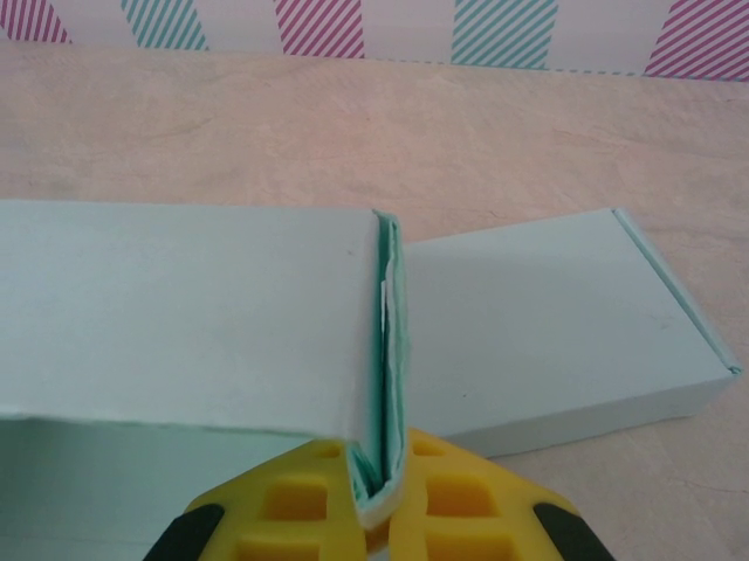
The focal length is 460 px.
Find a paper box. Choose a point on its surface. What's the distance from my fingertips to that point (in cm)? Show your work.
Where the fingertips would meet: at (376, 455), depth ≈ 9.3 cm
Paper box: at (557, 332), depth ≈ 20.2 cm
Forward = object depth - fingertip depth = 20.2 - 9.3 = 10.9 cm
Right of the fingertips ≈ 8.1 cm
Down from the fingertips ≈ -1.3 cm
Distance = √(forward² + right² + down²) = √(10.9² + 8.1² + (-1.3)²) = 13.6 cm
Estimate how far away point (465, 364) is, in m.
0.196
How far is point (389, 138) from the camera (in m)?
0.366
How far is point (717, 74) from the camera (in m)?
0.403
